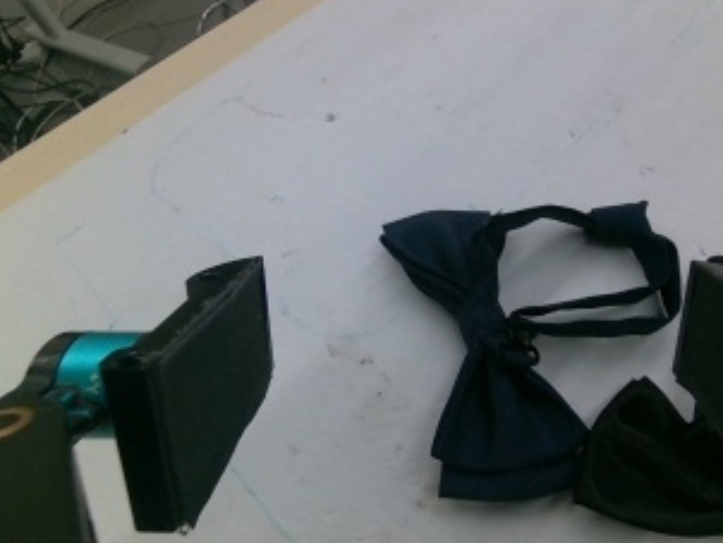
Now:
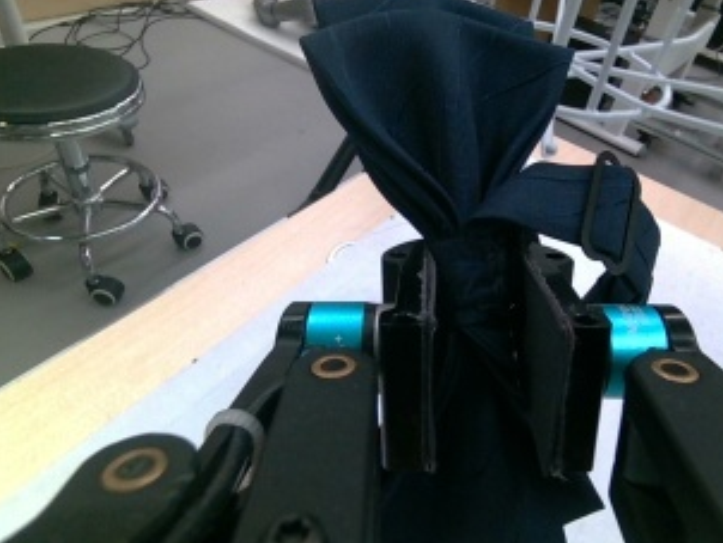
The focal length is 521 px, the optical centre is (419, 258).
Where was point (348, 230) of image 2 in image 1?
out of view
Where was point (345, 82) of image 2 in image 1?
moved
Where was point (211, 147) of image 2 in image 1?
out of view
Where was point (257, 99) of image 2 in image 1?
out of view
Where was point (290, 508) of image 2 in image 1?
on the gripper
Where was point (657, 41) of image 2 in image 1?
out of view
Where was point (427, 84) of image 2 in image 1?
moved
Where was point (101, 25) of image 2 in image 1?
out of view
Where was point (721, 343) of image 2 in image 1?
out of view
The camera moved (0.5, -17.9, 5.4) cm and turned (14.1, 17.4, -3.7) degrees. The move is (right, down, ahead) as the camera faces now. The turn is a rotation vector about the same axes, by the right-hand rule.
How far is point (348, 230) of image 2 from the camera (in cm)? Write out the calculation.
In image 1: out of view, so can't triangulate
Estimated depth ≈ 46.0 cm
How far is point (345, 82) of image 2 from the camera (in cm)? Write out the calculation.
In image 1: it moved, so can't triangulate
Estimated depth ≈ 7.8 cm
